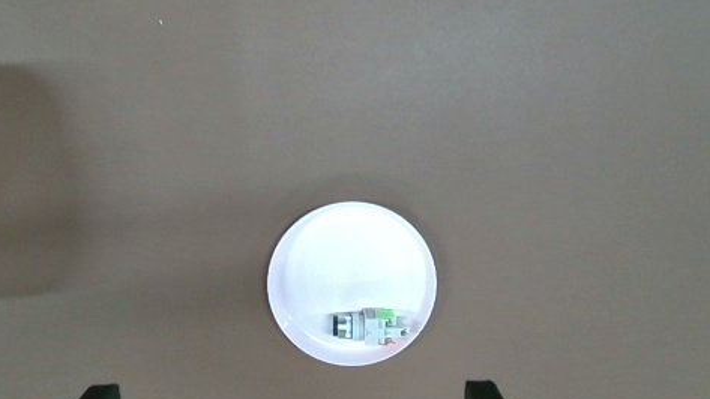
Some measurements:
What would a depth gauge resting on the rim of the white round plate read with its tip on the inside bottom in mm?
14

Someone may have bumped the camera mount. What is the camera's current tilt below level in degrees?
81

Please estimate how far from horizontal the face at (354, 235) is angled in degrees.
1

